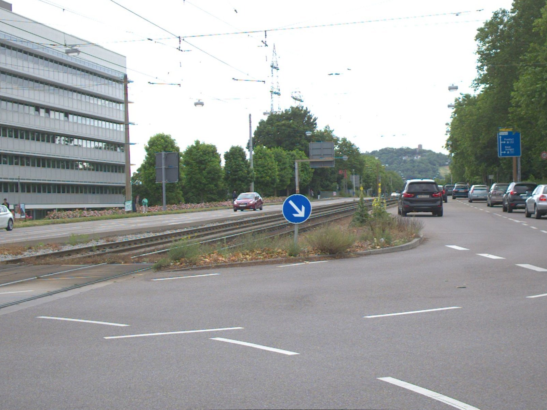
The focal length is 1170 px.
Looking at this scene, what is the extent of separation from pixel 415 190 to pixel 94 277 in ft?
101

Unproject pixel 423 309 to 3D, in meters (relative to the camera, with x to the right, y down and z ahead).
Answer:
(1.79, 1.24, 14.00)

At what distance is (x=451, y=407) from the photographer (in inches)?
311

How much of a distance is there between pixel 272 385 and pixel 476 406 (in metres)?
1.71

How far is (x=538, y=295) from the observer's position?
1542 cm

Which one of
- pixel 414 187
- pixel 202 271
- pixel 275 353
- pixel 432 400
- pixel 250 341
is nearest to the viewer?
pixel 432 400

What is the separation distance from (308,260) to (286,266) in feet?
5.08

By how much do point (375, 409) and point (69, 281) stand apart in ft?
39.1

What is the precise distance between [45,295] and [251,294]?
118 inches

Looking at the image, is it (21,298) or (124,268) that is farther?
(124,268)

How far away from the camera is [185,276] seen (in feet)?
64.4

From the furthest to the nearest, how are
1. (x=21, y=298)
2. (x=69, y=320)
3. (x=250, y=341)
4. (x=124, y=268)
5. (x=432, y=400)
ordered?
1. (x=124, y=268)
2. (x=21, y=298)
3. (x=69, y=320)
4. (x=250, y=341)
5. (x=432, y=400)

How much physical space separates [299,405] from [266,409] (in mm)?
261

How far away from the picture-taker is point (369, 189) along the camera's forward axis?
4182 centimetres

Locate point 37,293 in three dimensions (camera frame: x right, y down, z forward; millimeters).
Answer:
(-3419, 1274, 17061)

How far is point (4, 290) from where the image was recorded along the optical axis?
1769cm

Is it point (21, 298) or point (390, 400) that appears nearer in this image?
point (390, 400)

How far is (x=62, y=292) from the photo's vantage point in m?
17.0

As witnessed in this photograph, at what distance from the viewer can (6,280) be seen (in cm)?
1977

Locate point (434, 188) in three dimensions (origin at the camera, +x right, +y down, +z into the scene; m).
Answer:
(6.77, -0.71, 49.25)

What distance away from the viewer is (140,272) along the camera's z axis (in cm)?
2085

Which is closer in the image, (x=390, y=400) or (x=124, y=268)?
(x=390, y=400)

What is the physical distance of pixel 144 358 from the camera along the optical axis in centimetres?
1039
